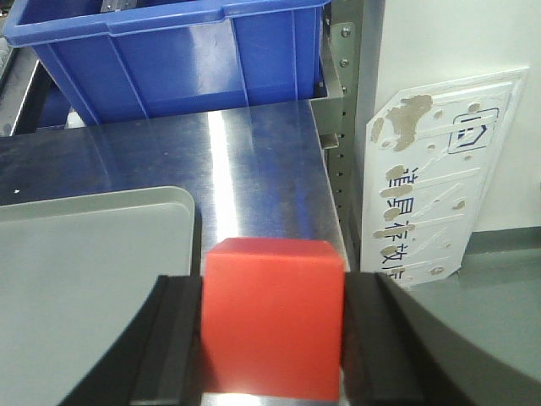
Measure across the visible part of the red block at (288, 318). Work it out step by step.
Physical size ≈ 3.2 cm
Edges: (201, 314), (342, 321)
Size in the image = √((342 − 201)² + (321 − 314)²) = 141 px
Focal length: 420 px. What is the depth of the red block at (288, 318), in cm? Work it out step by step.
Distance from the camera = focal length × physical size ÷ size in the image = 420 × 3.2 ÷ 141 = 9.5 cm
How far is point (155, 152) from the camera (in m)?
0.490
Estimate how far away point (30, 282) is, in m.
0.378
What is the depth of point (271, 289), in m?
0.097
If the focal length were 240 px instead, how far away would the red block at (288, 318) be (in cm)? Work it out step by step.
Distance from the camera = focal length × physical size ÷ size in the image = 240 × 3.2 ÷ 141 = 5.4 cm
